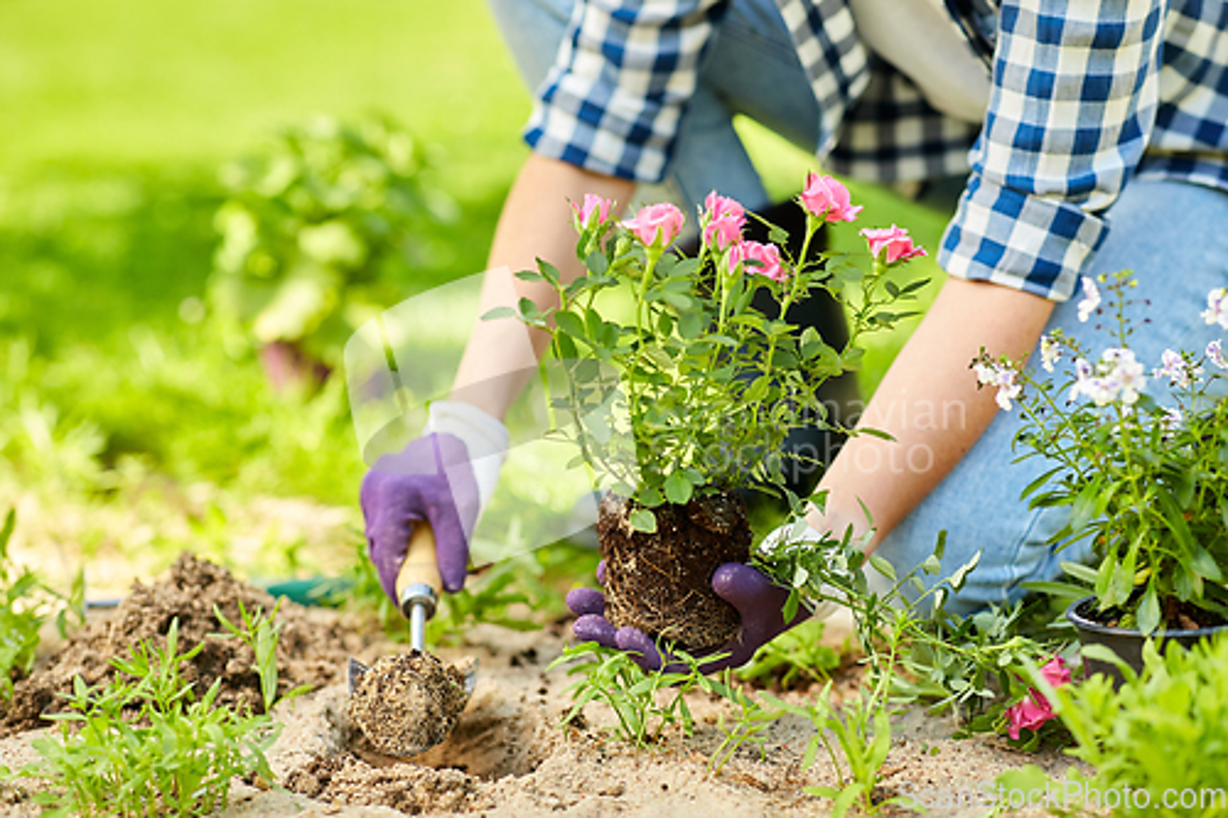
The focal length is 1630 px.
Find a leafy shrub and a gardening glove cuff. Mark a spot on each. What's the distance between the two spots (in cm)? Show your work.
Leafy shrub: at (320, 232), depth ≈ 191.2 cm
Gardening glove cuff: at (475, 440), depth ≈ 121.5 cm
Offset in the image plane ≈ 33.4 cm
Depth offset = 191.2 - 121.5 = 69.7 cm
Distance = √(offset in the image plane² + depth offset²) = √(33.4² + 69.7²) = 77.3 cm
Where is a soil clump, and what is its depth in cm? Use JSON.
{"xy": [674, 568], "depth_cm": 108.6}
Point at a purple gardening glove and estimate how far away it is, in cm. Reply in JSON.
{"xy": [728, 588], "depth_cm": 106.3}
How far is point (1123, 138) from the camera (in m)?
1.16
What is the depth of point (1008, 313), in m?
1.16
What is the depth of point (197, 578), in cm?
124.7
